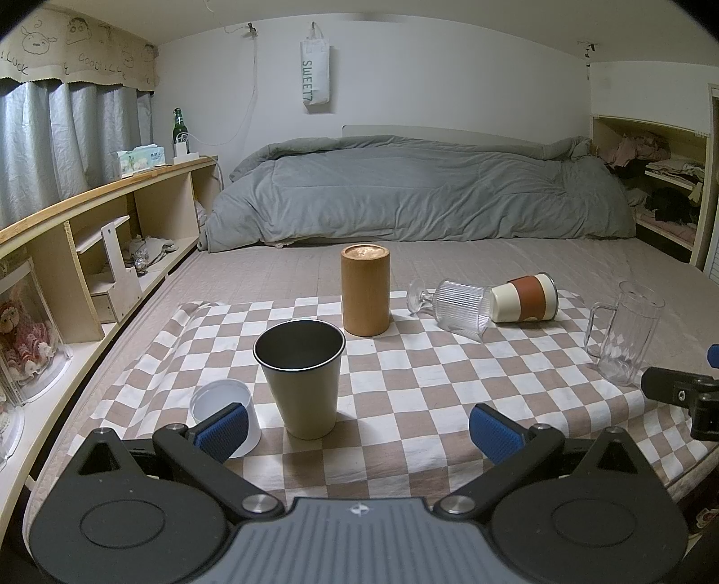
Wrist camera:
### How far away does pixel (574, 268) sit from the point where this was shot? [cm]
About 88.8 cm

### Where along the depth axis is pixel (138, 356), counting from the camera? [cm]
About 50.8 cm

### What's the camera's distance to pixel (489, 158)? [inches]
About 47.8 in

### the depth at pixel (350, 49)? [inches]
About 41.5 in

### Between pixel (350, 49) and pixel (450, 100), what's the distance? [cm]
About 49.8 cm

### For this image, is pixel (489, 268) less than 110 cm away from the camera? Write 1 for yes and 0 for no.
1

